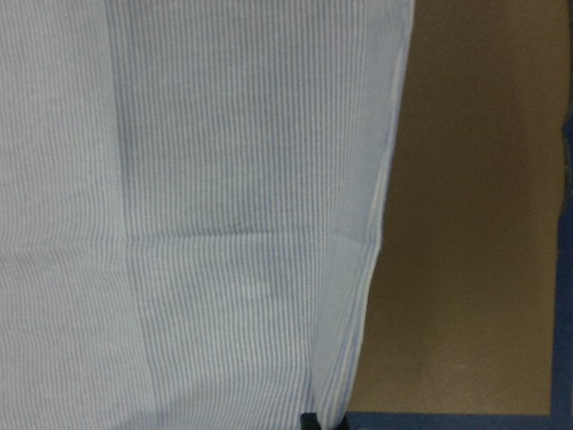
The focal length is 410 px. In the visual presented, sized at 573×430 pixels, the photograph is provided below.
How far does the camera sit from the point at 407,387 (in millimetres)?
204

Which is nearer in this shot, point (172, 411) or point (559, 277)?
point (559, 277)

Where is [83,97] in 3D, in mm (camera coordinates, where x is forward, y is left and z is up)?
(199, 98, 56)

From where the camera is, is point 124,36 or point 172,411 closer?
point 124,36

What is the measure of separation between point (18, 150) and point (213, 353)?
0.14 m

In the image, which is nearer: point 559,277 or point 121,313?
point 559,277

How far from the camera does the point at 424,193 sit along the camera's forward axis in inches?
7.56

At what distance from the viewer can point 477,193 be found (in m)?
0.19

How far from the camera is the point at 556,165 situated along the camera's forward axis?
0.18 metres

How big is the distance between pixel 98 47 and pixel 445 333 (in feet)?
0.70

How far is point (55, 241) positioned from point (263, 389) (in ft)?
0.42

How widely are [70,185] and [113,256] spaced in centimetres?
4.1

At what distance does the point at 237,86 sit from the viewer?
192 mm

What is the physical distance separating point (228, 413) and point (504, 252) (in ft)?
0.51

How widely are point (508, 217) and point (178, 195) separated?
15.5cm

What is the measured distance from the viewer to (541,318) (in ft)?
0.63

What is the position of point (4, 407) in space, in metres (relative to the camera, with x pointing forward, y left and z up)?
(0.225, 0.155, -0.106)

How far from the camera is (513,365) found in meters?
0.20

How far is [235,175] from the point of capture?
0.649 feet

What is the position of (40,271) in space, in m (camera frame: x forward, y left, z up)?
(0.213, 0.127, -0.030)

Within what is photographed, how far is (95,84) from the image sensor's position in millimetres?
198
